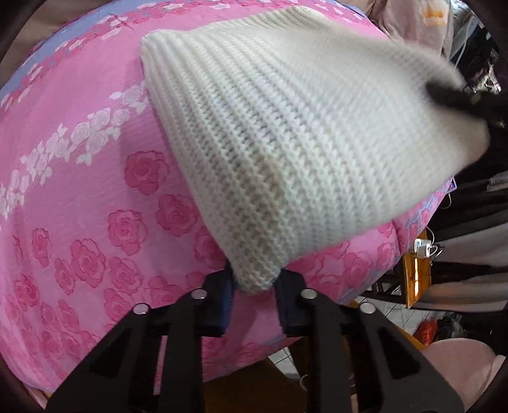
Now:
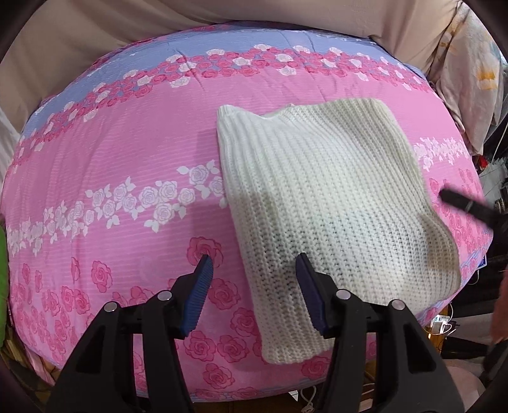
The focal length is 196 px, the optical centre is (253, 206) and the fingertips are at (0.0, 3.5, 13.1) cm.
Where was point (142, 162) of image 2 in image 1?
[73, 105]
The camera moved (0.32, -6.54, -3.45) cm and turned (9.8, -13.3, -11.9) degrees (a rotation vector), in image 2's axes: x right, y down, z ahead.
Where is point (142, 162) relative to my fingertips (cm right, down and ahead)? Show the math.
Match in image 1: (73, 105)
Lens distortion: too large to triangulate
Estimated depth ≈ 21.8 cm
Right of the camera ≈ -14.3 cm
Down from the camera ≈ -5.7 cm
From the fingertips = (right, down, depth) − fingertips = (-14.3, -5.7, 21.8) − (0.0, 3.5, 13.1) = (-14.3, -9.2, 8.7) cm
Between the fingers? no
